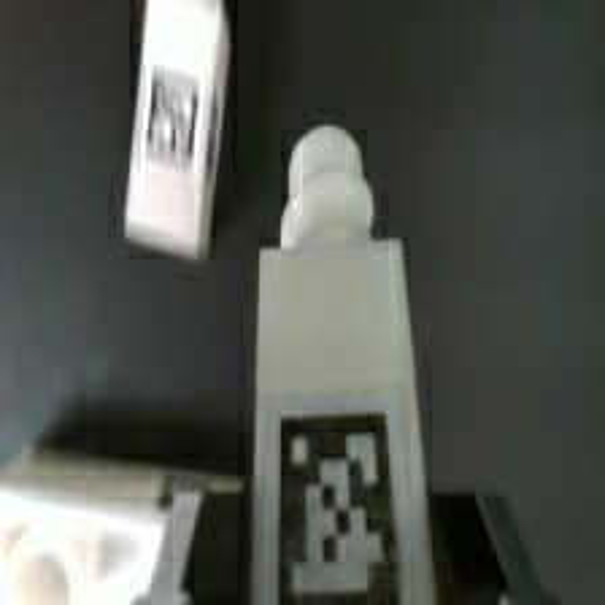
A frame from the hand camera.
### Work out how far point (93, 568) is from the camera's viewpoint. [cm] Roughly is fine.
22 centimeters

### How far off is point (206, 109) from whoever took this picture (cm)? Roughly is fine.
18 centimeters

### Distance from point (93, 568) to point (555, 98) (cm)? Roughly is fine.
27 centimeters

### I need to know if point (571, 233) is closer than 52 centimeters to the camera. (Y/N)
Y

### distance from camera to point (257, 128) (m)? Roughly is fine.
0.21 meters

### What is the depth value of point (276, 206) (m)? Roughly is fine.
0.21 meters

